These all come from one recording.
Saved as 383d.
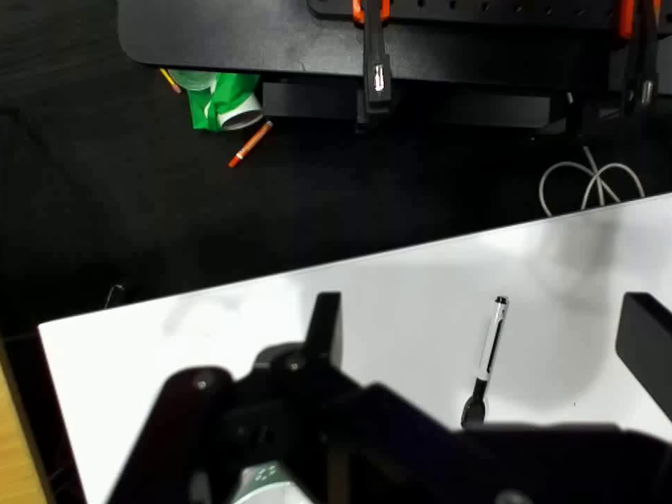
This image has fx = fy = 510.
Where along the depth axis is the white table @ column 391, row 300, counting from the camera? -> 449 mm
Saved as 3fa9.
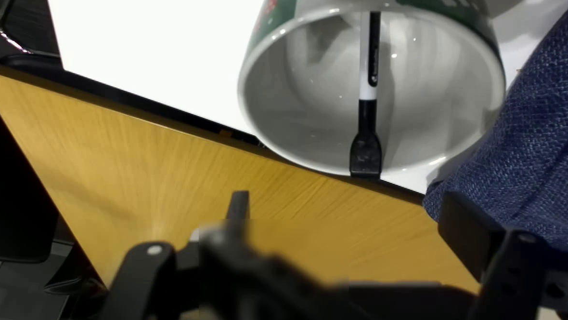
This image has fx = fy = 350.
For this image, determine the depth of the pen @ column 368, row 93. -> 194 mm
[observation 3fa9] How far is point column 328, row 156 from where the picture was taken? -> 226 mm
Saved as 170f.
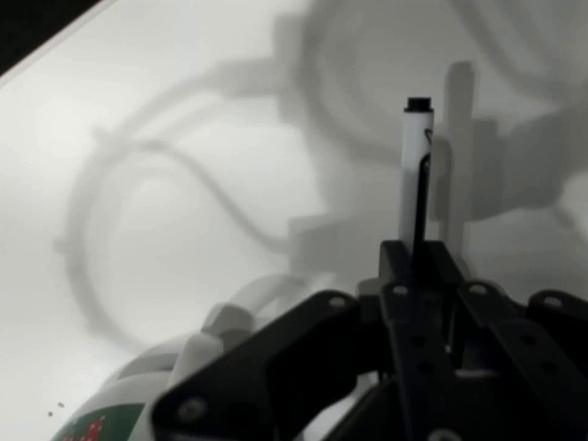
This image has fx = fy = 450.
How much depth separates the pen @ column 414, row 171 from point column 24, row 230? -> 83 mm
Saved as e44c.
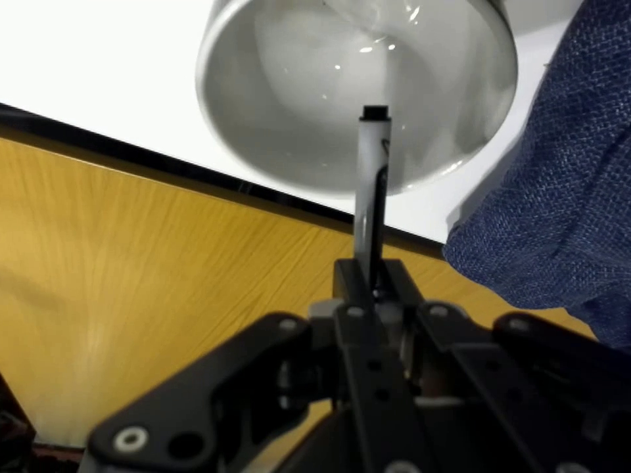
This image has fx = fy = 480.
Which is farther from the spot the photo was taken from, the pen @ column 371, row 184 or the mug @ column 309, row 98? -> the mug
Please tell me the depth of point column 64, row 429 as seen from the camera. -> 1571 mm
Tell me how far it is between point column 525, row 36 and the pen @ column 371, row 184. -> 175 mm
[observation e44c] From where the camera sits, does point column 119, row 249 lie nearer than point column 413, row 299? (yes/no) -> no
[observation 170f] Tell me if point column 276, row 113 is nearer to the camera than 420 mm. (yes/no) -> yes
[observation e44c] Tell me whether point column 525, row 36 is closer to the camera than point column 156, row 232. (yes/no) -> yes
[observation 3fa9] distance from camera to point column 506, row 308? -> 78 mm
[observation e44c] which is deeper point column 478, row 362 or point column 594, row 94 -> point column 594, row 94
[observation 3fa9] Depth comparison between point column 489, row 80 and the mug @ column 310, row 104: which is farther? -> the mug @ column 310, row 104
